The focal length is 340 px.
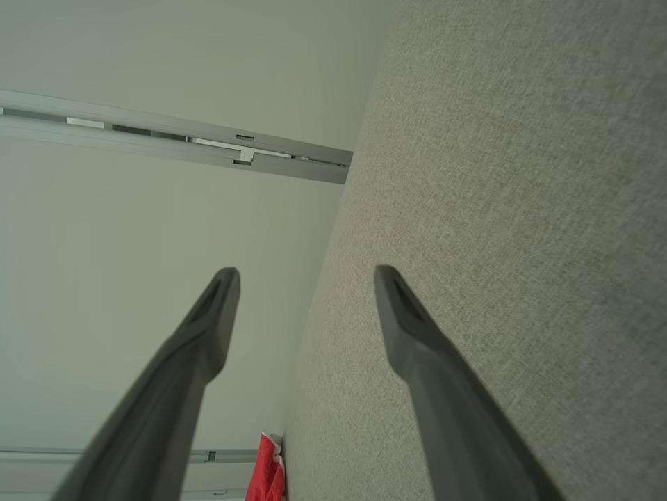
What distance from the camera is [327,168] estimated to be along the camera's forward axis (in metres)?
0.71

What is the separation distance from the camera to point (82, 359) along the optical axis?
2.454 feet

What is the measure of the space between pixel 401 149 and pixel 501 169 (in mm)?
105

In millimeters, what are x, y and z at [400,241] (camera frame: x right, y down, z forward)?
(47, -7, 250)

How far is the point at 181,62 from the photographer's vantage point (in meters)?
0.56

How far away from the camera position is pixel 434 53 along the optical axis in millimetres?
247

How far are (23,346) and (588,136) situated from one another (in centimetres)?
100.6

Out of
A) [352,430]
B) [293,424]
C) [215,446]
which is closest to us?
[352,430]

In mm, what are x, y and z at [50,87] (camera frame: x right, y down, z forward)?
(-486, -282, 525)

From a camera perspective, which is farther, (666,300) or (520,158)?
(520,158)

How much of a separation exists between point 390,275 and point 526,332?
86 millimetres

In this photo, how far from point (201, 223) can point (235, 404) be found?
1.787 feet

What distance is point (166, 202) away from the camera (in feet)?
2.15

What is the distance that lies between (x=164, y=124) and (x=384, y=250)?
0.53 metres

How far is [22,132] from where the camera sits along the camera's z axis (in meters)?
0.53

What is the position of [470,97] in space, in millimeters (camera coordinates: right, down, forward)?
(78, -87, 203)

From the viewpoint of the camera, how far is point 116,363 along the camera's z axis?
0.78 metres

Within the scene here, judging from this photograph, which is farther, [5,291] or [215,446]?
[215,446]

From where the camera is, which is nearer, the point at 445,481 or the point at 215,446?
the point at 445,481

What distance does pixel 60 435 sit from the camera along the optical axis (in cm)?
81.6

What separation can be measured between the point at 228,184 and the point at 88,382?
61.6 cm

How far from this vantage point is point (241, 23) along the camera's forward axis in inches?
21.87

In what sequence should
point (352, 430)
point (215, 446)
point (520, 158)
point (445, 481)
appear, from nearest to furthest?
1. point (445, 481)
2. point (520, 158)
3. point (352, 430)
4. point (215, 446)
